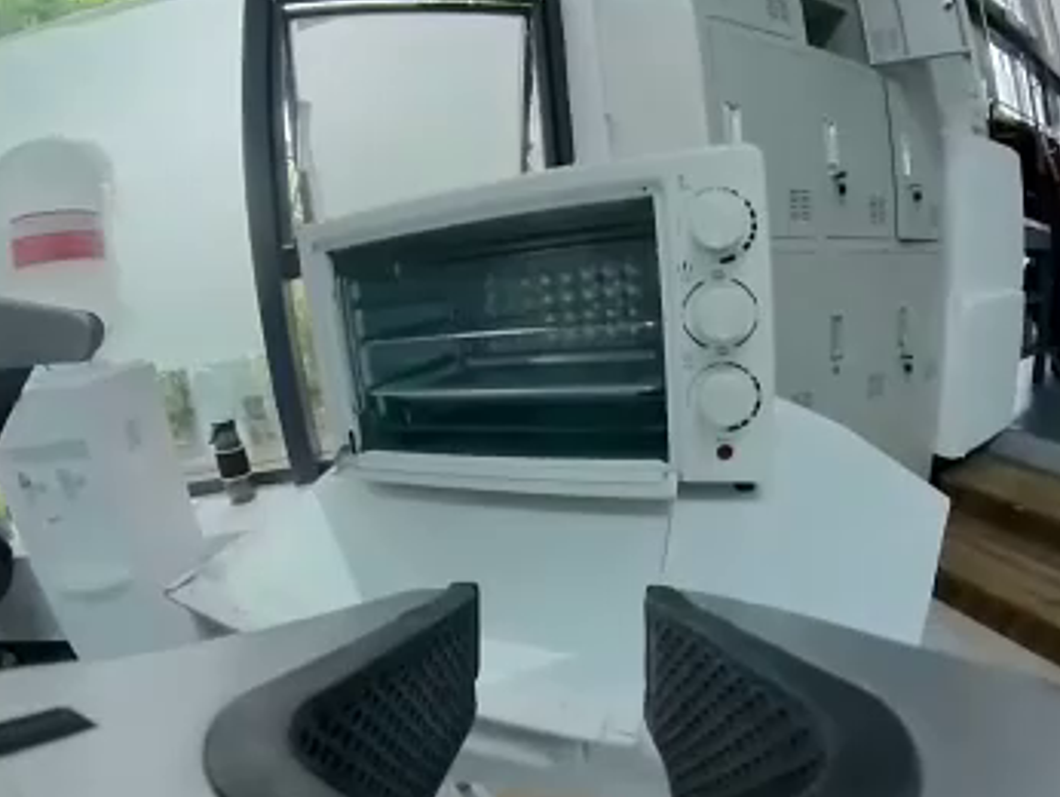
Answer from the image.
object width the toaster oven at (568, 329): 25.3 cm
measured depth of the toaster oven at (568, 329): 61.0 cm
